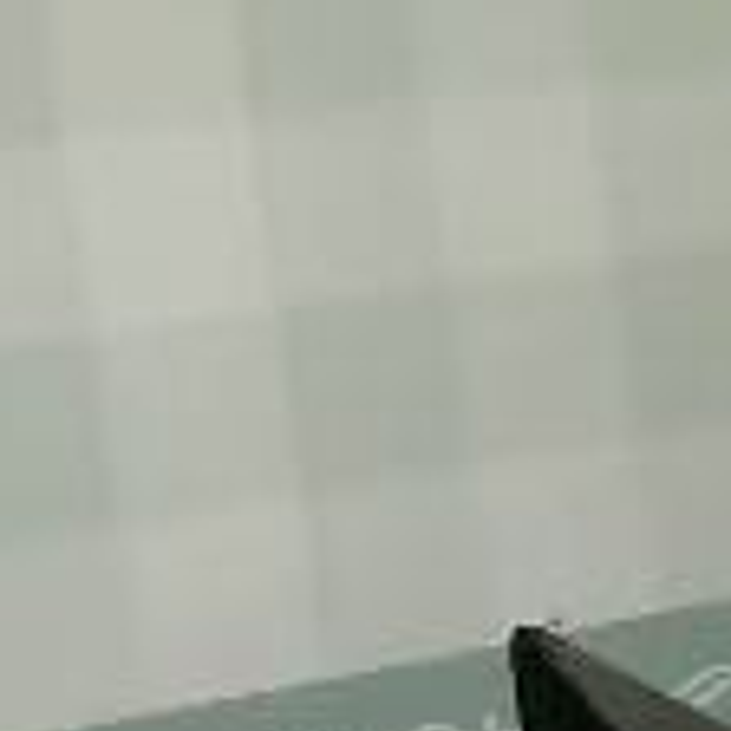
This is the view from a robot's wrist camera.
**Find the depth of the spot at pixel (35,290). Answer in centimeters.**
around 31.2 cm

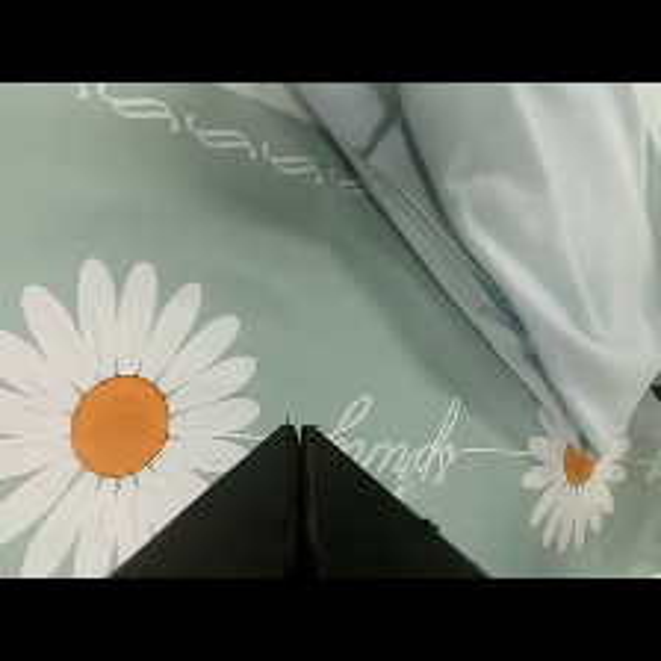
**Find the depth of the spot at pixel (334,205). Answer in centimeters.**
around 30.9 cm

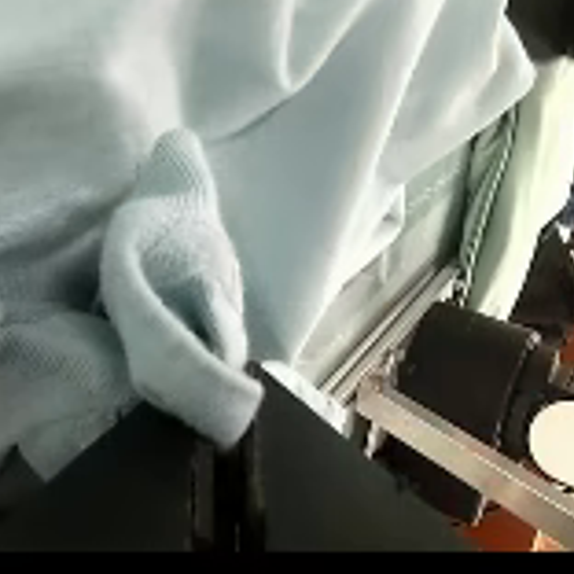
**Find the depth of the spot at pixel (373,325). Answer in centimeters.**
around 54.2 cm

